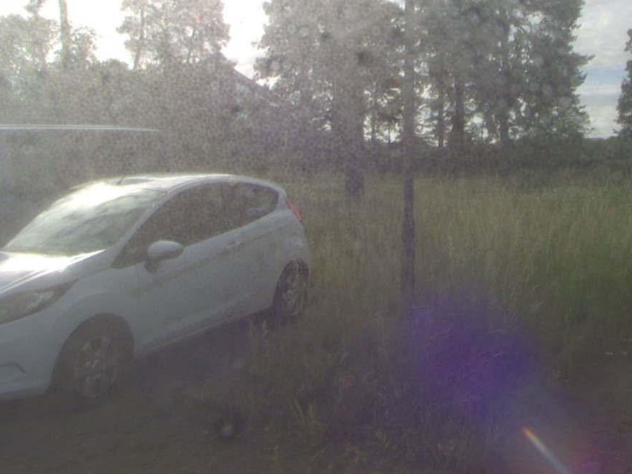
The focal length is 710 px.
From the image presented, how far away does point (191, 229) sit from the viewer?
252 inches

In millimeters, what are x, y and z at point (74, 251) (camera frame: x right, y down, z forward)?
(-1653, 87, 4922)

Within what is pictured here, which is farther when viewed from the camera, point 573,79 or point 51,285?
point 573,79

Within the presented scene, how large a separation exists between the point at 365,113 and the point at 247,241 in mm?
12201

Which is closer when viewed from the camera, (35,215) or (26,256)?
(26,256)

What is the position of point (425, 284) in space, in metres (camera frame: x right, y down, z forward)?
(0.82, 0.34, 5.37)

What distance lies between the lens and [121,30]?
66606 mm

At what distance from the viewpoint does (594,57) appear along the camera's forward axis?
1744 inches

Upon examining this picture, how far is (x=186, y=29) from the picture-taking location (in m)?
65.5

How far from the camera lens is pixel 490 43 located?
4446 cm

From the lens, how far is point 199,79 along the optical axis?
63723 mm

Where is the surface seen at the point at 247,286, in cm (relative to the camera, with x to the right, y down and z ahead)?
(-60, 41, 625)

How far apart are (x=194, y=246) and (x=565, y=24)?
45.6 m

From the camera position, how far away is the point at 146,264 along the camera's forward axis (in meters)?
5.23

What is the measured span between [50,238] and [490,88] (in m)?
52.6

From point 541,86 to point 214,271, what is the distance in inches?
1772

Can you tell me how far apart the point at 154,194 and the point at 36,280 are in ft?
4.35

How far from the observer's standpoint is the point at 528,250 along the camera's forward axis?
17.9ft

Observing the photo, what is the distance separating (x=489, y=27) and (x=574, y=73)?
622 cm

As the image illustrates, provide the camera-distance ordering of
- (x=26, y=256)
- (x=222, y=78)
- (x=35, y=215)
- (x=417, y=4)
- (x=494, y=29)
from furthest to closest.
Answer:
(x=222, y=78), (x=494, y=29), (x=35, y=215), (x=417, y=4), (x=26, y=256)

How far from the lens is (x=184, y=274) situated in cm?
551

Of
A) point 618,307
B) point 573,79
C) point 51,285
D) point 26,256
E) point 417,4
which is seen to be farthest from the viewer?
point 573,79

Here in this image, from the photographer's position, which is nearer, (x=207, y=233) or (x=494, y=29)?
(x=207, y=233)
